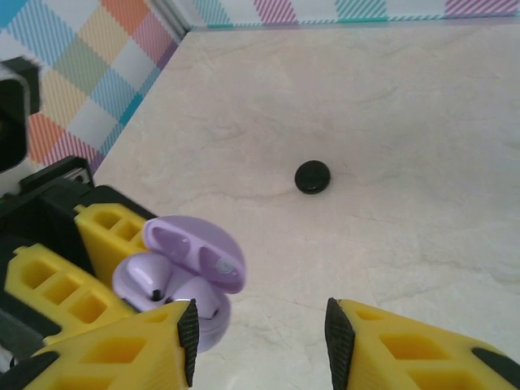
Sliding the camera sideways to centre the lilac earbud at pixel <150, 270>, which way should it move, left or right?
left
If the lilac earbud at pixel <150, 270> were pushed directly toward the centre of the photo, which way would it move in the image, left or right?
right
